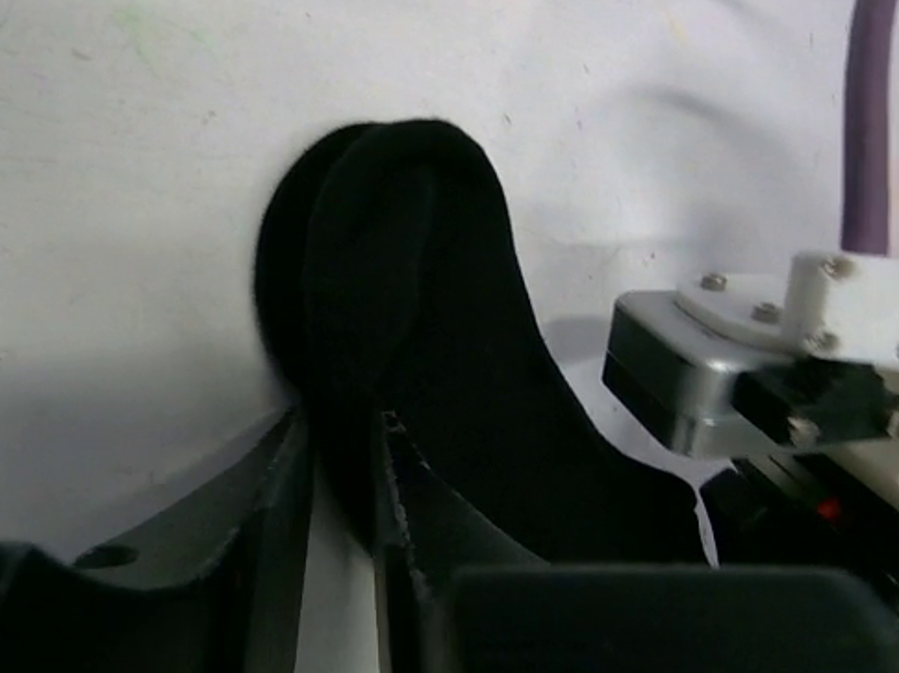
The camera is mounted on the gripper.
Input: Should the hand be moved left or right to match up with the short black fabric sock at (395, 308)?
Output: right
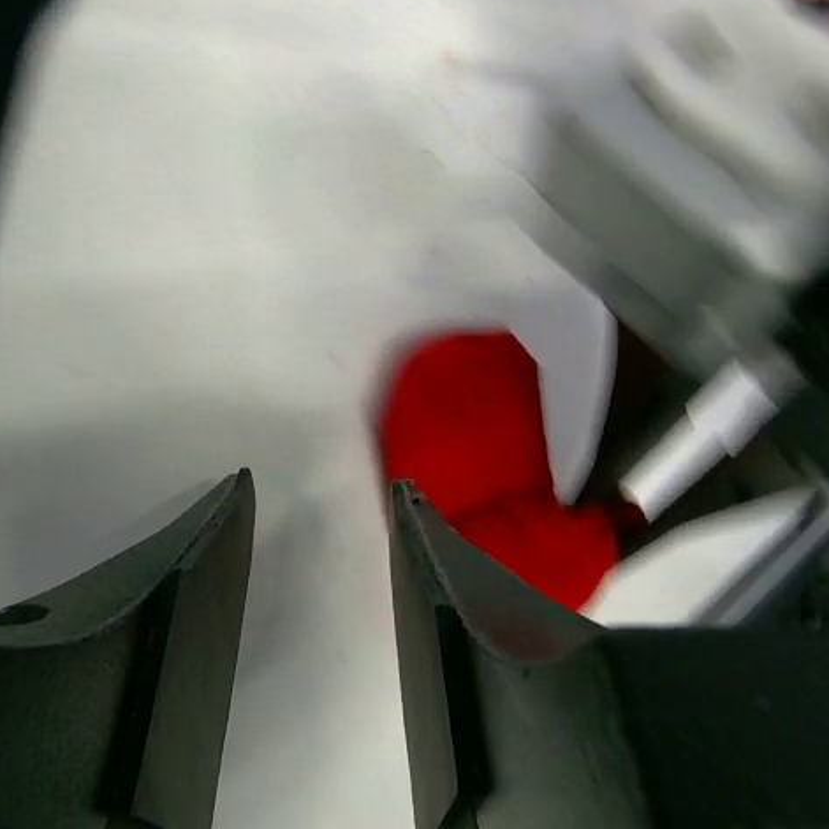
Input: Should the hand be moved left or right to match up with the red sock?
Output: right
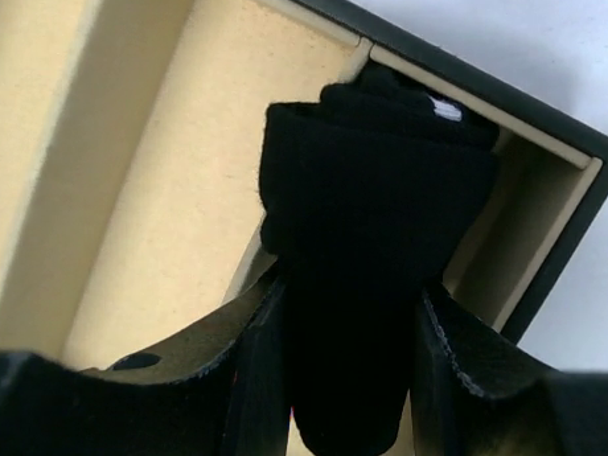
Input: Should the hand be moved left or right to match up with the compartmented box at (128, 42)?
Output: left
